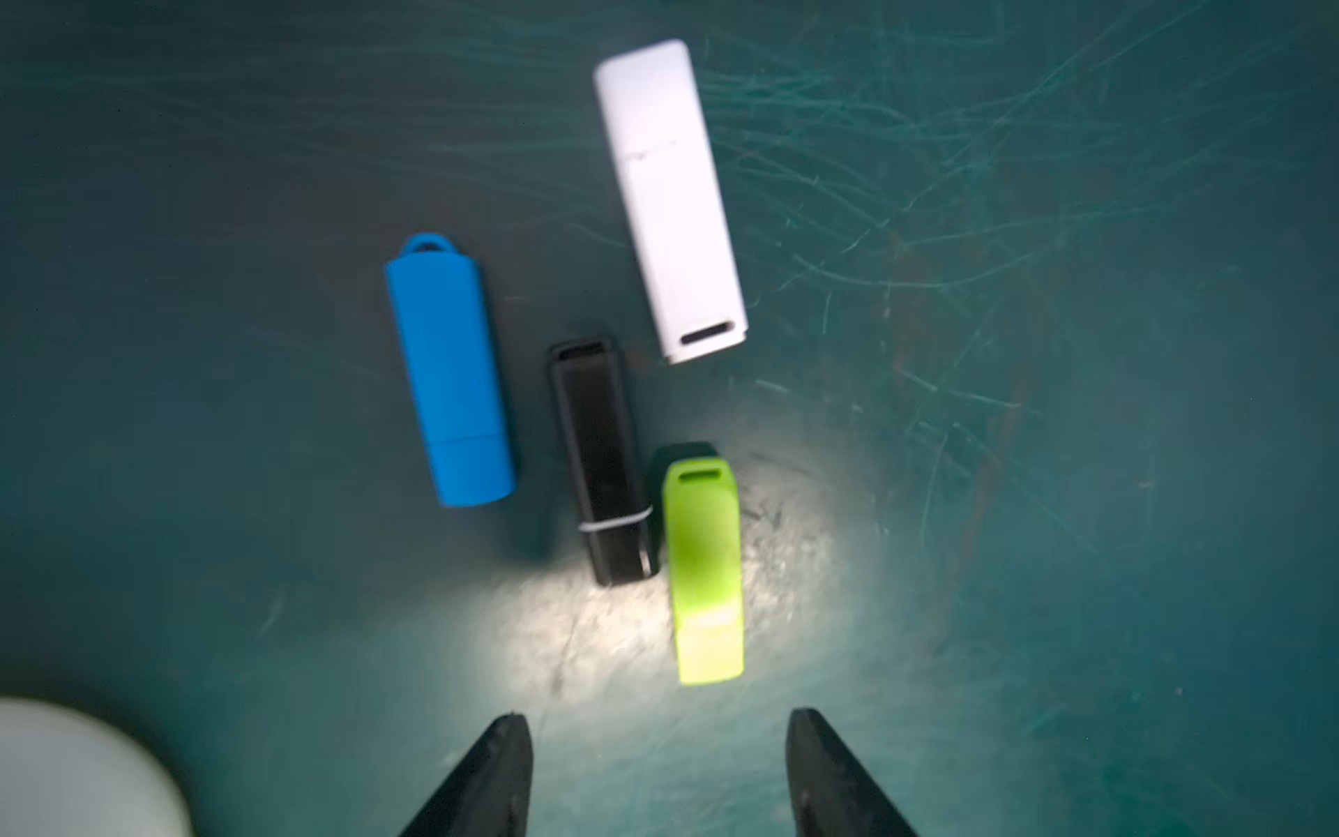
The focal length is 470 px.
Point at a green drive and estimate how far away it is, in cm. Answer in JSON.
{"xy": [705, 572], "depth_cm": 11.9}
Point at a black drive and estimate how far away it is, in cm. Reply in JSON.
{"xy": [604, 463], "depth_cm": 11.2}
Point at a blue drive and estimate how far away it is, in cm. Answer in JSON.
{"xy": [450, 370], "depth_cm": 10.4}
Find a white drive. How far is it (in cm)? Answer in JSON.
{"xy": [670, 195], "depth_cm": 10.1}
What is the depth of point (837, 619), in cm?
13.7
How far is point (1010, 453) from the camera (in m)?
0.128
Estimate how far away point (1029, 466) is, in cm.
12.9
